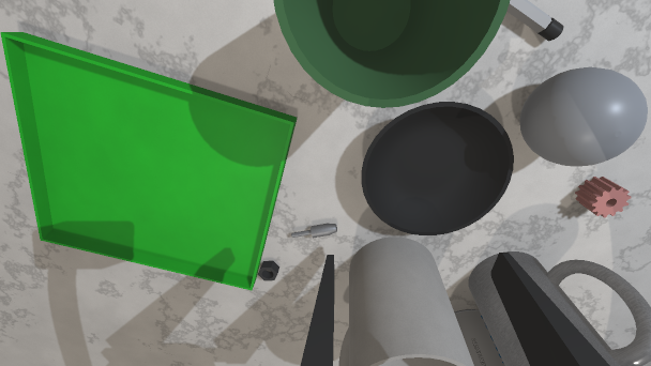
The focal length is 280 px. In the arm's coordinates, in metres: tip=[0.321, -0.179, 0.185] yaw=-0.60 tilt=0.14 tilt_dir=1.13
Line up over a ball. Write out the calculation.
Ball: at (584, 117)
Spot straight below the gripper: (386, 165)
Gap right in the image ≈ 0.092 m
Gap up in the image ≈ 0.048 m
Image right, in the arm's axes = (cos(yaw), sin(yaw)) = (cos(-0.60), sin(-0.60)) = (0.825, -0.565)
Image up, in the arm's axes = (-sin(yaw), cos(yaw)) = (0.565, 0.825)
Move = gap right × image right + gap up × image up = 0.092 × (0.825, -0.565) + 0.048 × (0.565, 0.825) = (0.103, -0.012) m
Target = tip + move = (0.321, -0.179) + (0.103, -0.012) = (0.424, -0.191) m
Distance to move = √(0.103² + (-0.012)²) = 0.104 m
Already lined up (within 0.02 m)? 0.104 ≥ 0.02, so no
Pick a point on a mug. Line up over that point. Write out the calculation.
Mug: at (399, 328)
Spot straight below the gripper: (386, 165)
Gap right in the image ≈ 0.003 m
Gap up in the image ≈ -0.072 m
Image right, in the arm's axes = (cos(yaw), sin(yaw)) = (cos(-0.60), sin(-0.60)) = (0.825, -0.565)
Image up, in the arm's axes = (-sin(yaw), cos(yaw)) = (0.565, 0.825)
Move = gap right × image right + gap up × image up = 0.003 × (0.825, -0.565) + (-0.072) × (0.565, 0.825) = (-0.038, -0.061) m
Target = tip + move = (0.321, -0.179) + (-0.038, -0.061) = (0.283, -0.240) m
Distance to move = √((-0.038)² + (-0.061)²) = 0.072 m
Already lined up (within 0.02 m)? 0.072 ≥ 0.02, so no
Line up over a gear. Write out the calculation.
Gear: at (602, 196)
Spot straight below the gripper: (386, 165)
Gap right in the image ≈ 0.153 m
Gap up in the image ≈ -0.020 m
Image right, in the arm's axes = (cos(yaw), sin(yaw)) = (cos(-0.60), sin(-0.60)) = (0.825, -0.565)
Image up, in the arm's axes = (-sin(yaw), cos(yaw)) = (0.565, 0.825)
Move = gap right × image right + gap up × image up = 0.153 × (0.825, -0.565) + (-0.020) × (0.565, 0.825) = (0.115, -0.103) m
Target = tip + move = (0.321, -0.179) + (0.115, -0.103) = (0.436, -0.282) m
Distance to move = √(0.115² + (-0.103)²) = 0.154 m
Already lined up (within 0.02 m)? 0.154 ≥ 0.02, so no
